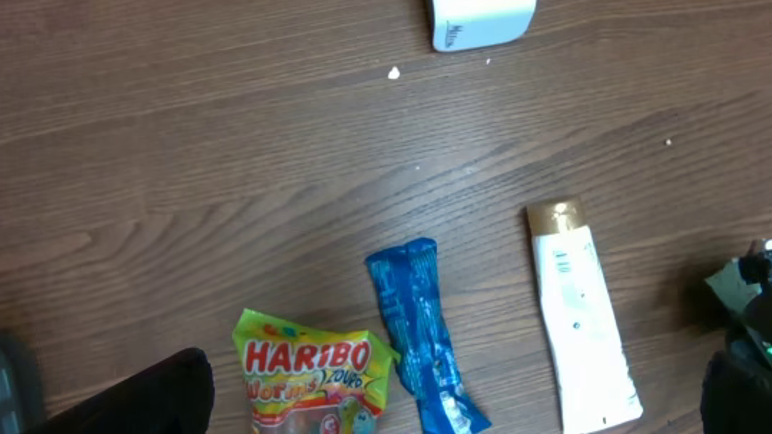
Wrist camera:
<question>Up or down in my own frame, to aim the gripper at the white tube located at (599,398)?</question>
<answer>down</answer>
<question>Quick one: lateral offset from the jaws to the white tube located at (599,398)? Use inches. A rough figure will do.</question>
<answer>5 in to the right</answer>
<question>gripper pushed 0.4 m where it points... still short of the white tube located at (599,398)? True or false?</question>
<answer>false</answer>
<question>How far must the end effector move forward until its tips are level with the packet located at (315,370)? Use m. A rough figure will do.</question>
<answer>approx. 0.20 m</answer>
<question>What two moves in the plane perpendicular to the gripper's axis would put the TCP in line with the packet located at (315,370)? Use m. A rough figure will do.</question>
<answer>0.10 m to the left, then 0.20 m down</answer>
